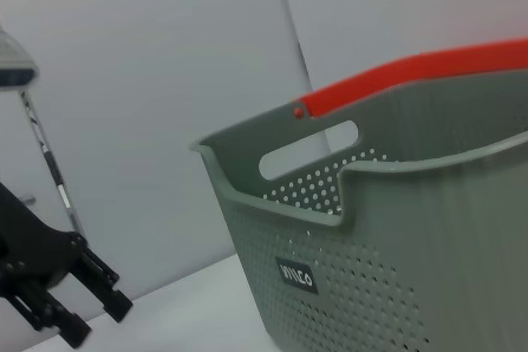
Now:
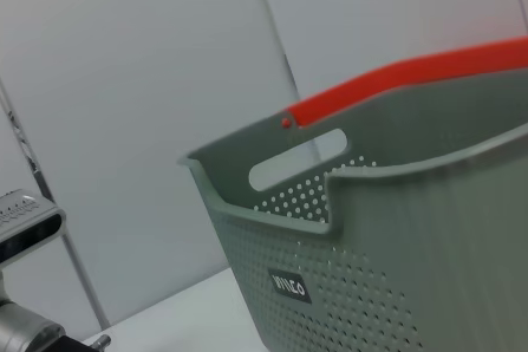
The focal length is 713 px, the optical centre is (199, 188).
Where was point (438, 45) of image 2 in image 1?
[455, 40]
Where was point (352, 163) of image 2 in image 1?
[363, 156]
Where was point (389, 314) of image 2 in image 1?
[396, 309]
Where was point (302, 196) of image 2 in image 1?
[312, 187]
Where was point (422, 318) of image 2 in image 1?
[429, 314]
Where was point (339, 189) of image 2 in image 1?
[352, 182]
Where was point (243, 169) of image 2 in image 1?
[254, 157]
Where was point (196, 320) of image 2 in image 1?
[200, 306]
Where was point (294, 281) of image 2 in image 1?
[302, 272]
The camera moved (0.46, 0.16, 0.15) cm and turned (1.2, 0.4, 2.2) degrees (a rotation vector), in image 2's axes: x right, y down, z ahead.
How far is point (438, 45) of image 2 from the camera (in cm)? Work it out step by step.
In image 1: (455, 40)
Lens distortion: small
Corrected for the turn = (455, 40) rotated by (-1.2, -0.4, -2.2) degrees = (443, 46)
Shift in x = 443 − 438 = 5 px, too small to triangulate
Depth ≈ 69.5 cm
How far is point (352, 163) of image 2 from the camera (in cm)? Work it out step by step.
In image 1: (363, 156)
Lens distortion: small
Corrected for the turn = (363, 156) rotated by (-1.2, -0.4, -2.2) degrees = (357, 165)
Shift in x = 357 − 352 = 5 px, too small to triangulate
Depth ≈ 71.4 cm
